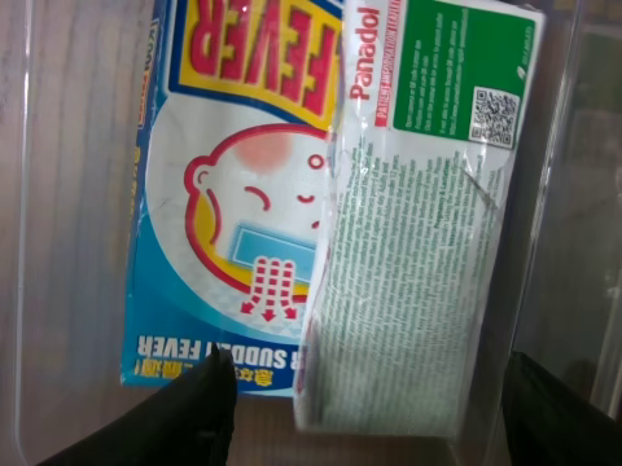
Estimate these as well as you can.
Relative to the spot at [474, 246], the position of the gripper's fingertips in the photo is lower.
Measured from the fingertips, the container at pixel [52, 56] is 0.161 m away.
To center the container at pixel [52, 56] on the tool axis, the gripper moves 0.115 m left and 0.066 m up.
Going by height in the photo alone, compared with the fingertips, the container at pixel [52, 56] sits higher.
